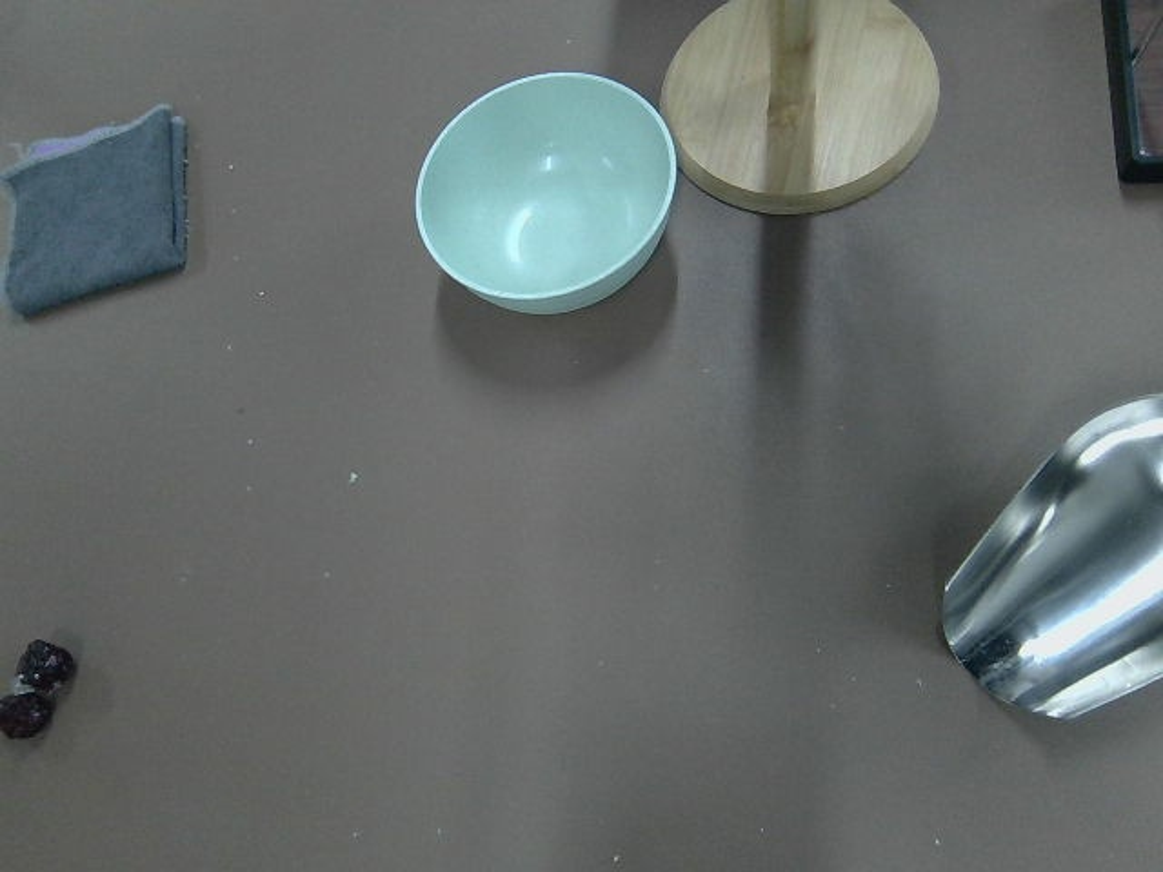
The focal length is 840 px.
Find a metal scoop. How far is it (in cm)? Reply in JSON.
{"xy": [1073, 582], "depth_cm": 34.2}
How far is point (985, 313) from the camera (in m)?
0.410
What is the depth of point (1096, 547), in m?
0.342
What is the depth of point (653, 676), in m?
0.387
